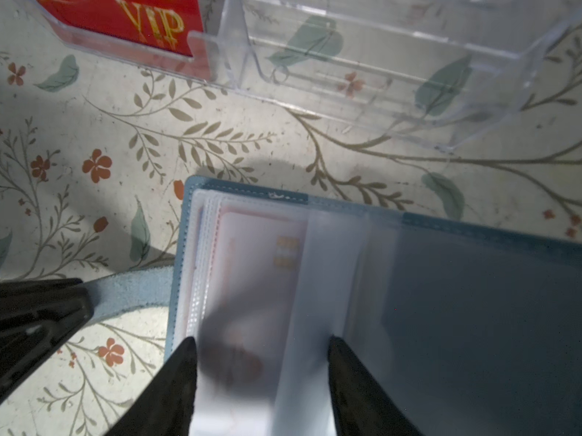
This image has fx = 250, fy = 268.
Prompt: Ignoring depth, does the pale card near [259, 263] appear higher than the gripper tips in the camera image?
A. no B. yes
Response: B.

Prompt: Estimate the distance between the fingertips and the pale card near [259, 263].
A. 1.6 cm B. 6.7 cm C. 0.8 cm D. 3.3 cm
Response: D.

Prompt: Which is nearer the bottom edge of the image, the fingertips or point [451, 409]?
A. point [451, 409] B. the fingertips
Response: A.

